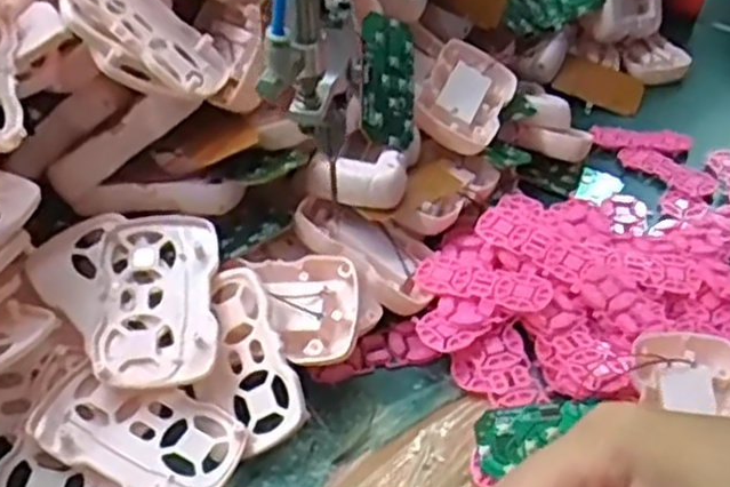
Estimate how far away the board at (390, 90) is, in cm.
46.4
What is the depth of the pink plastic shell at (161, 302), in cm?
39.0
